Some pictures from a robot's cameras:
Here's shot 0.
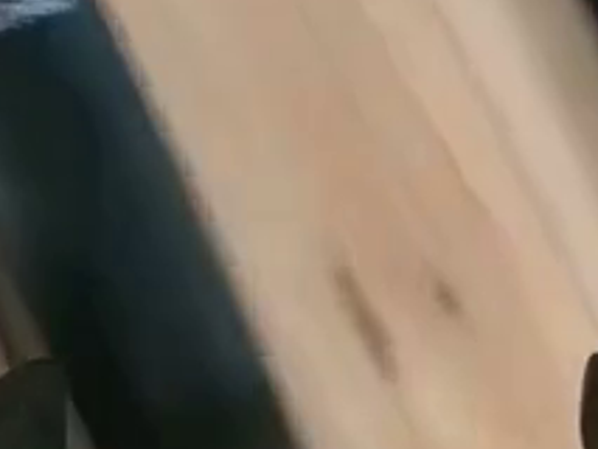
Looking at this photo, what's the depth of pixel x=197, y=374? around 4.8 inches
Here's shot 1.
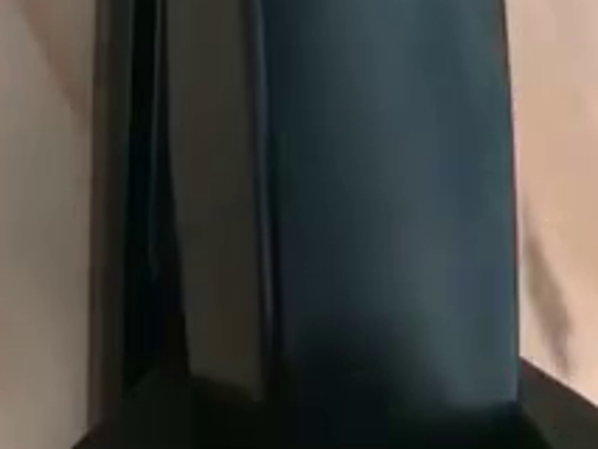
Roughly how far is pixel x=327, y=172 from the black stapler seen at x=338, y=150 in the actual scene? around 0.1 inches
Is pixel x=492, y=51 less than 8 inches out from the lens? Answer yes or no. yes
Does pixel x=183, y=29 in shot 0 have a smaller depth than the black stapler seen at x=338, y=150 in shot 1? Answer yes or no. no
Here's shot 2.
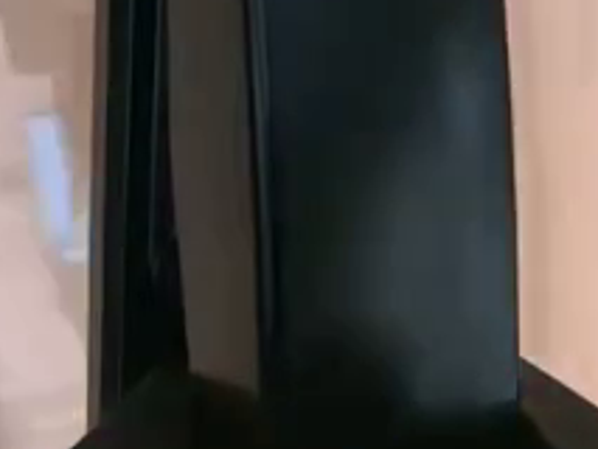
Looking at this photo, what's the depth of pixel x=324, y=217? around 3.1 inches
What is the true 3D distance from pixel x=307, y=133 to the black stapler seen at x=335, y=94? around 0.2 inches
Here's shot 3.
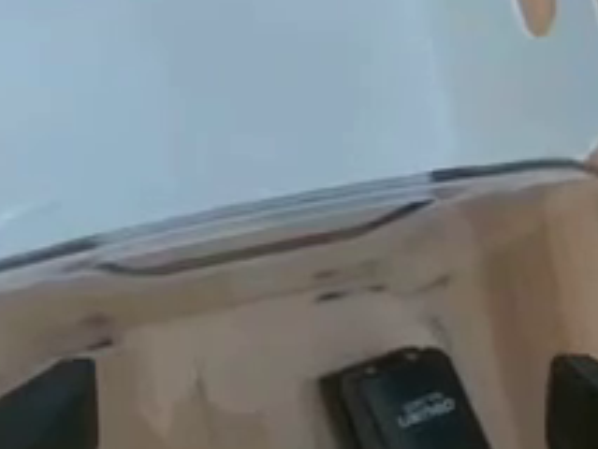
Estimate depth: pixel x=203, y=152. around 11.1 inches
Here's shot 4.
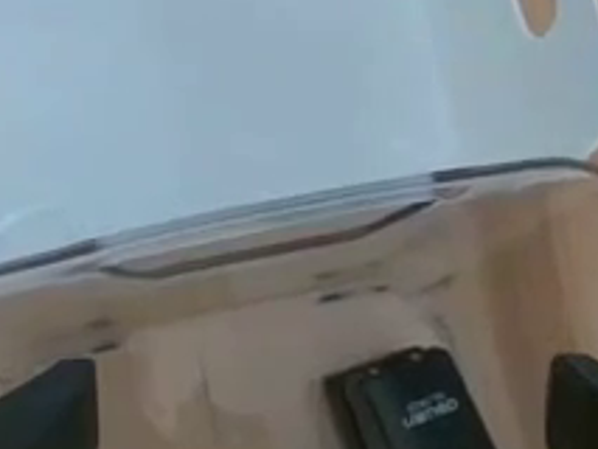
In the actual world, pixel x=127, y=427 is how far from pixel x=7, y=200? around 3.0 inches
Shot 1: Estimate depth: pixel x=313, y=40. around 3.1 inches
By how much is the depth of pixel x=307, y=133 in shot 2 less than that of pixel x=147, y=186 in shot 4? 7.7 inches
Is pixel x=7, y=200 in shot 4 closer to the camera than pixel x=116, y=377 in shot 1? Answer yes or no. no
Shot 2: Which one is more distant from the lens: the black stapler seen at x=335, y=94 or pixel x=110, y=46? pixel x=110, y=46
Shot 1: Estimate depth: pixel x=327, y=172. around 3.1 inches
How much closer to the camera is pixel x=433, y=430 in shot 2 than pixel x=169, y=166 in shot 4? 7.7 inches
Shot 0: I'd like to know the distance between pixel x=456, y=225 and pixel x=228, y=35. around 2.6 inches
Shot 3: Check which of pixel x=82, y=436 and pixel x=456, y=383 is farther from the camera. pixel x=456, y=383
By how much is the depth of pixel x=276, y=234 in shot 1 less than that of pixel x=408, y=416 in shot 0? 4.9 inches
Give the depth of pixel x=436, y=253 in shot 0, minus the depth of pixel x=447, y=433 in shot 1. 4.7 inches
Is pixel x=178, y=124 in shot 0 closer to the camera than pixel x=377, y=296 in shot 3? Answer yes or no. yes
